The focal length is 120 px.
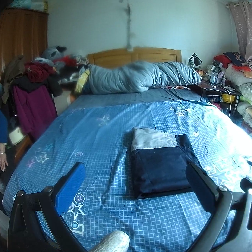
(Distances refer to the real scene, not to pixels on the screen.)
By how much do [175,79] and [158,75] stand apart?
0.689 feet

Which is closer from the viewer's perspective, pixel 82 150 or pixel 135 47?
pixel 82 150

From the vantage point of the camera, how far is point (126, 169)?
18.04 inches

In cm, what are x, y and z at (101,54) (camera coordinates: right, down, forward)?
(-39.1, -109.3, 156.5)

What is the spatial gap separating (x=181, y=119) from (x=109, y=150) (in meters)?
0.518

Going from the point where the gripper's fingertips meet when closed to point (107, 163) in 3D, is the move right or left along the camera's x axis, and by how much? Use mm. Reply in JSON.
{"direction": "left", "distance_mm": 94}

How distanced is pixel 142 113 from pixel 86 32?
1.695m

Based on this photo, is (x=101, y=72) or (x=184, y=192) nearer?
(x=184, y=192)

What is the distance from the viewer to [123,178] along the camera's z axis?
0.423 meters

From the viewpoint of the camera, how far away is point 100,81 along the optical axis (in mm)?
1281

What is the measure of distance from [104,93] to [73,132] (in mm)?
702

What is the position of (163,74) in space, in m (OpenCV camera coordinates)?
(0.415, -0.591, 1.222)

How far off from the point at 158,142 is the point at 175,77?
1.034 metres

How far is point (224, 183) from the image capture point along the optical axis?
0.308 m

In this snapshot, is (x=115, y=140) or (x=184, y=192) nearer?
(x=184, y=192)

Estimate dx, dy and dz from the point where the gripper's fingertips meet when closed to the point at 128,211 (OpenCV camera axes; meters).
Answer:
(-0.008, 0.236, 0.182)

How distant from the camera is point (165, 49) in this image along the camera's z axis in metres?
1.463

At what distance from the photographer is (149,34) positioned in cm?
138.1

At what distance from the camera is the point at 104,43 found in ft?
4.949

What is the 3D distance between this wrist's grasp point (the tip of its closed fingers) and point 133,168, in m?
0.334

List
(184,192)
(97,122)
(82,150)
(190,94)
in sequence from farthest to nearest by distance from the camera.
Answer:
(190,94) > (97,122) > (82,150) > (184,192)

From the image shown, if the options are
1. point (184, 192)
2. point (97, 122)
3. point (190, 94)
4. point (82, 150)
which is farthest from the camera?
point (190, 94)

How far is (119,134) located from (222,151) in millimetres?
579

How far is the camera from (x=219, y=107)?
1181 millimetres

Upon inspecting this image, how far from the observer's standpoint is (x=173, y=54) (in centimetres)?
148.8

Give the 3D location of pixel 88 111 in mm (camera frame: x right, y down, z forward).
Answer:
(-320, -123, 977)

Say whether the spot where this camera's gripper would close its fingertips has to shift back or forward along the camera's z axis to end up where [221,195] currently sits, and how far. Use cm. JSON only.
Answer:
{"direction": "back", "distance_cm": 8.0}
